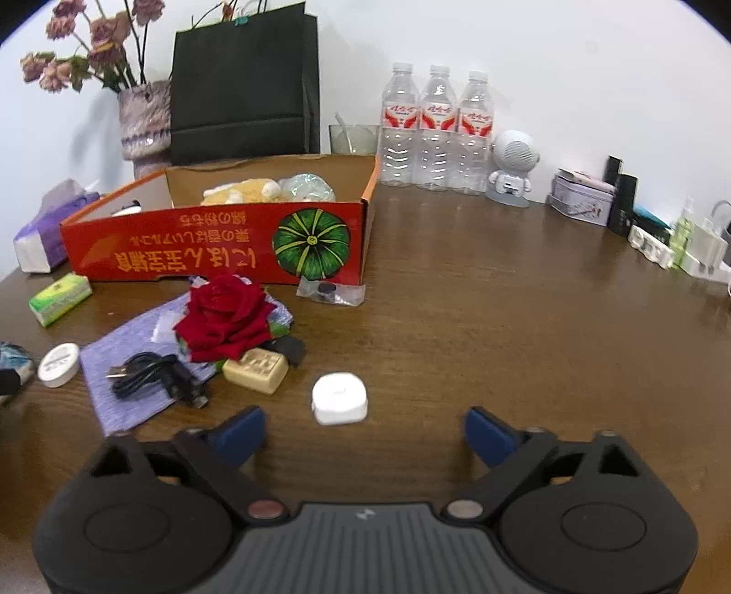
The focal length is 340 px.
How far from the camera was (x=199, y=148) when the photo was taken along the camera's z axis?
468 millimetres

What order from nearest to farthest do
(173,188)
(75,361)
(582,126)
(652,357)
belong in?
(75,361), (652,357), (173,188), (582,126)

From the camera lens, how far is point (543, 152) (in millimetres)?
513

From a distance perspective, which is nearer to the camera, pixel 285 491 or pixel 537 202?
pixel 285 491

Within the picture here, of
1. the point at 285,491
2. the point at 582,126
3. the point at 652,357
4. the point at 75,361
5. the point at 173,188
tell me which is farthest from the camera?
the point at 582,126

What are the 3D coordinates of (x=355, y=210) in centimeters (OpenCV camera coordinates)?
(-0.8, -8.1, 22.3)

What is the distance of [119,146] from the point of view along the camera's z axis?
56.4cm

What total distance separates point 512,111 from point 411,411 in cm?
58.1

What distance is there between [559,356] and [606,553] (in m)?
0.197

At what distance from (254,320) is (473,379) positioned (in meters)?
0.130

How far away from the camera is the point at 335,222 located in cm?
22.9

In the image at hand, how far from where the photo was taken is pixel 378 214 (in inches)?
16.50

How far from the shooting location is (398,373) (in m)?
0.193

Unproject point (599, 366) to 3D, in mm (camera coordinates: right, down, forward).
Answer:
(165, 26, 200)

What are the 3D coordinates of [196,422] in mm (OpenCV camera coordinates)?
(-89, 49, 157)

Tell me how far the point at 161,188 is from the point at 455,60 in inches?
20.76

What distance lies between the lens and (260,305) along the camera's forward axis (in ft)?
0.612

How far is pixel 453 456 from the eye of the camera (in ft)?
0.490

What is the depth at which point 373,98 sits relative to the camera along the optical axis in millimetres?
500

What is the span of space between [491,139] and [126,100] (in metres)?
0.662

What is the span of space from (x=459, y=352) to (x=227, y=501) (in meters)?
0.176

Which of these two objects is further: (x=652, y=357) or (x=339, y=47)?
(x=339, y=47)

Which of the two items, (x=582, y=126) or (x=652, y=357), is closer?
(x=652, y=357)
